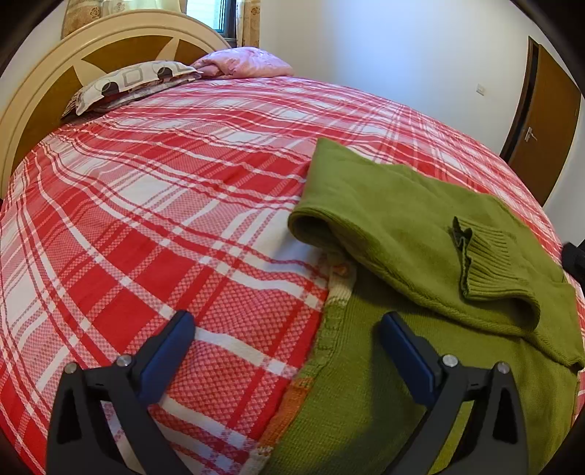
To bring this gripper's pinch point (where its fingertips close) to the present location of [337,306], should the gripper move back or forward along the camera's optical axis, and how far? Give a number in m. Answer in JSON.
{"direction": "back", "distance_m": 0.020}

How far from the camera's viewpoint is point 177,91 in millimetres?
595

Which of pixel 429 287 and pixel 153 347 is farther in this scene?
pixel 429 287

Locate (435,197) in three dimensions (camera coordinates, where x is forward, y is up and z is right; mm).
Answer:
(172, 48, 140)

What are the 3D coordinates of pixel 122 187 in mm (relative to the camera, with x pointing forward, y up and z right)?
(180, 64, -169)

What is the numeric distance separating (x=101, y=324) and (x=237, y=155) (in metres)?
0.222

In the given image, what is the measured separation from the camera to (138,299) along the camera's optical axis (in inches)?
4.15

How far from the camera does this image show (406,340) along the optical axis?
80 millimetres

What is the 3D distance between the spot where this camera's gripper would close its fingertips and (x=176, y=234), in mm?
91

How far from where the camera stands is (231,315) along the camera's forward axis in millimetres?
106

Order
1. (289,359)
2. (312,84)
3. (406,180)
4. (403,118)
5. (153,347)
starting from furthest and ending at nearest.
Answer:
(312,84), (403,118), (406,180), (289,359), (153,347)

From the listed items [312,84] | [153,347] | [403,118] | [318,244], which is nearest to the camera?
[153,347]

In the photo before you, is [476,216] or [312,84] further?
[312,84]

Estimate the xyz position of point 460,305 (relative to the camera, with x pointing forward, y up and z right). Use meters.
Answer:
(0.106, -0.036, 0.110)

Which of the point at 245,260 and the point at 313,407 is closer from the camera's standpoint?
the point at 313,407

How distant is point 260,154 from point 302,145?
0.206 ft

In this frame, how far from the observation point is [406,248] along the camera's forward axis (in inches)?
4.92

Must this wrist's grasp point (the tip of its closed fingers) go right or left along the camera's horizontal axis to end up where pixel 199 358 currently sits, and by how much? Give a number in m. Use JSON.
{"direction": "left", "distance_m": 0.040}

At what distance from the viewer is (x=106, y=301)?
0.099 m

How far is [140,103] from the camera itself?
0.509 m

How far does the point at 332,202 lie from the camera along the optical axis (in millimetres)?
116

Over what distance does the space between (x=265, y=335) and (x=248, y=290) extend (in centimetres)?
2.8

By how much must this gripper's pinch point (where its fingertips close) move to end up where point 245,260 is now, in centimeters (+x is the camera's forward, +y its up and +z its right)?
(0.3, 2.8, -2.5)

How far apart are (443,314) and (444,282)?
22mm

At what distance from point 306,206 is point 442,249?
10.3 centimetres

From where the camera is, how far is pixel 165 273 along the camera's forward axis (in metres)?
0.121
